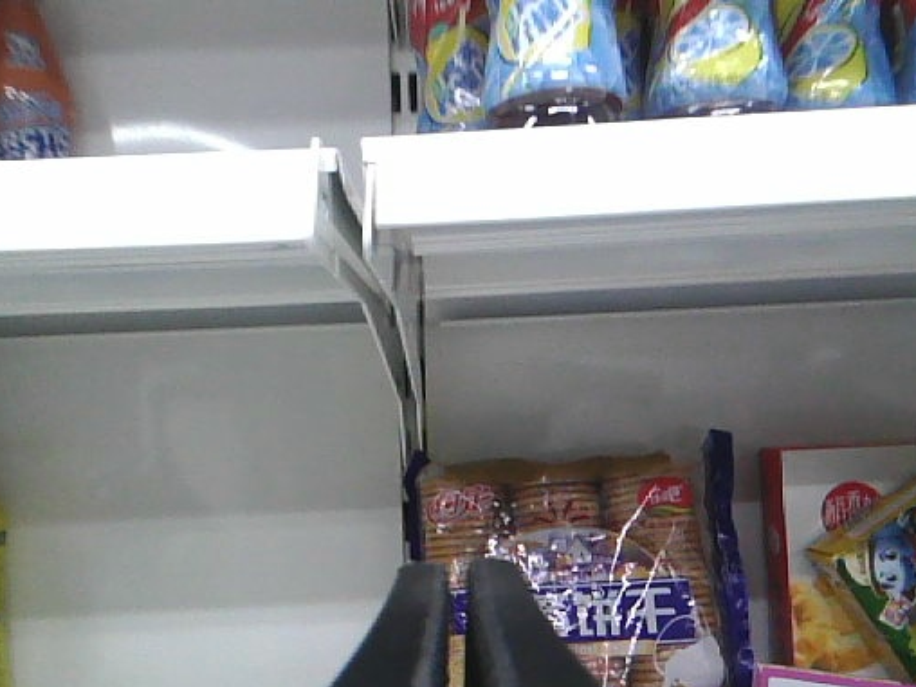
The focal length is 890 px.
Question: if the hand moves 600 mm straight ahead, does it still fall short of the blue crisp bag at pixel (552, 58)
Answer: no

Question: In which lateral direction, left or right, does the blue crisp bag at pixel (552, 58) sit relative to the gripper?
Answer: right

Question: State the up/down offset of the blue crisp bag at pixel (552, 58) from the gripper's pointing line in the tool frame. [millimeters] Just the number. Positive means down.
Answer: -71

